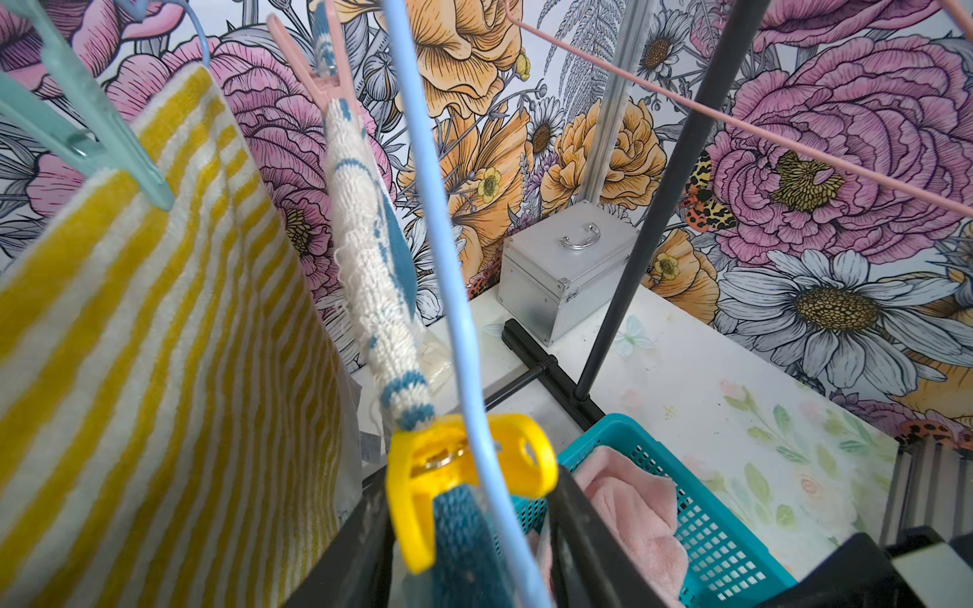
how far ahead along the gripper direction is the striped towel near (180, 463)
Roughly 2.3 cm.
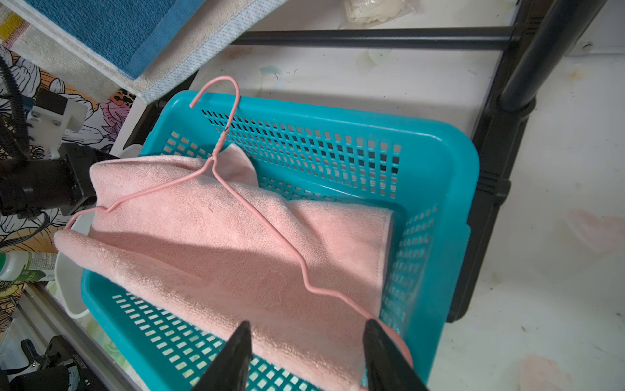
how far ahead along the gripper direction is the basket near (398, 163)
Roughly 12.2 cm.
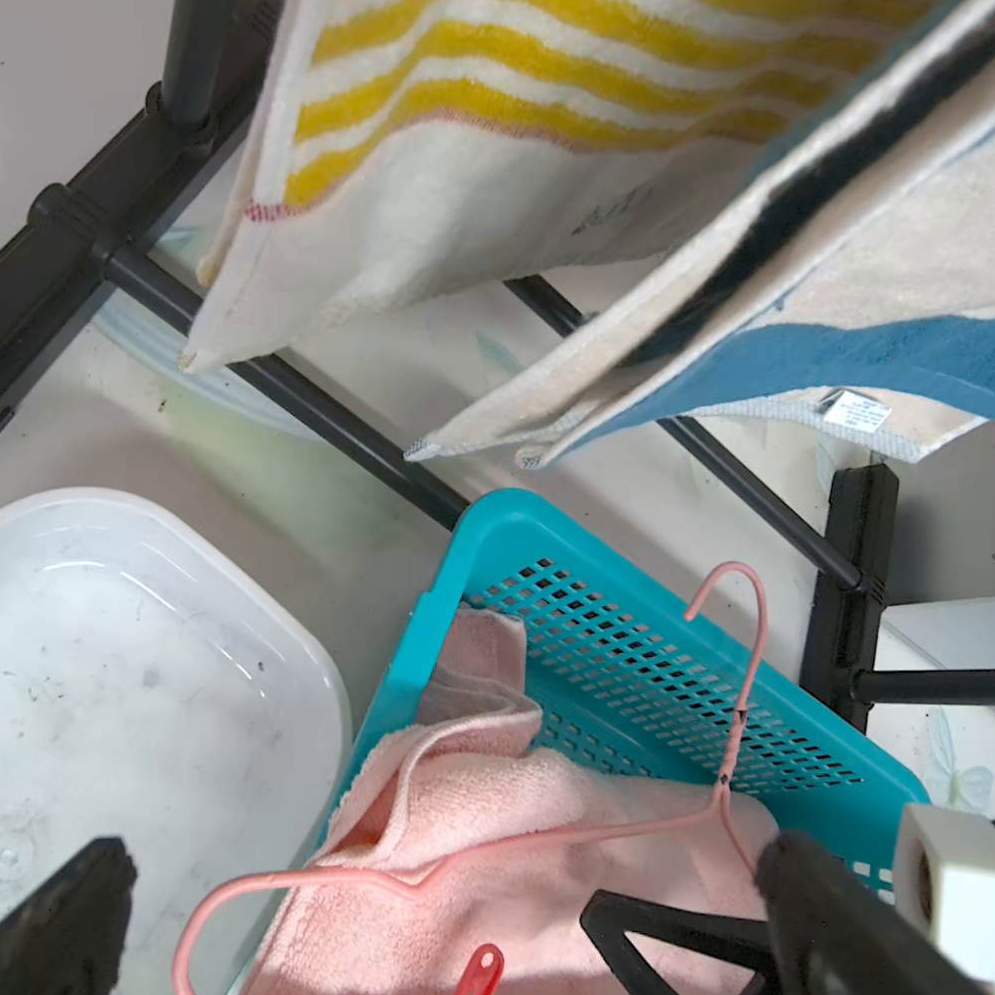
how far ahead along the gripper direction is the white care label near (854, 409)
Roughly 28.4 cm.
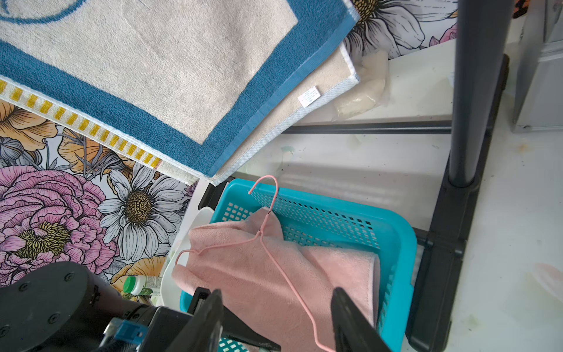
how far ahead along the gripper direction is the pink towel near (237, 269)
Roughly 19.0 cm.
